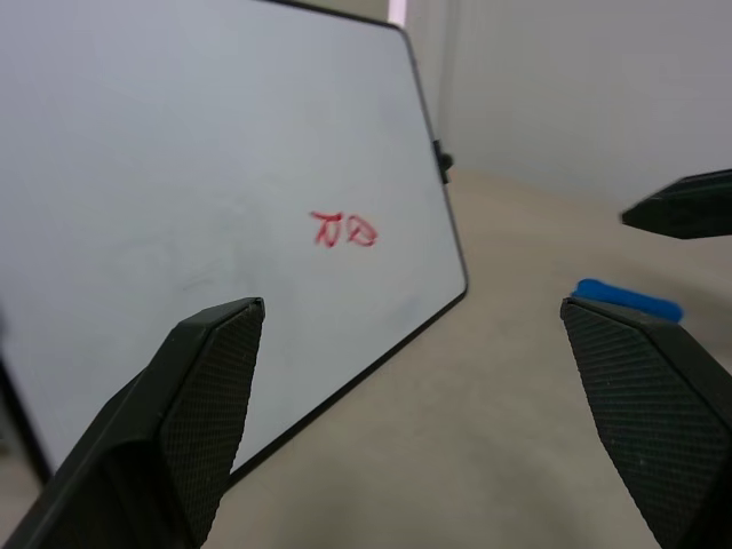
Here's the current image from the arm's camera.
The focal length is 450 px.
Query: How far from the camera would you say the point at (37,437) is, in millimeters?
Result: 133 millimeters
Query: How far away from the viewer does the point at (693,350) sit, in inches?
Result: 2.7 inches
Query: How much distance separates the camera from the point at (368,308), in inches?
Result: 10.3 inches
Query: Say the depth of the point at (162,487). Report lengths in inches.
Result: 2.4 inches
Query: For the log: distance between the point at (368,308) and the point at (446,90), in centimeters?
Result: 68.6 centimeters
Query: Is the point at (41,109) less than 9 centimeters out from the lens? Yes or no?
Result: no
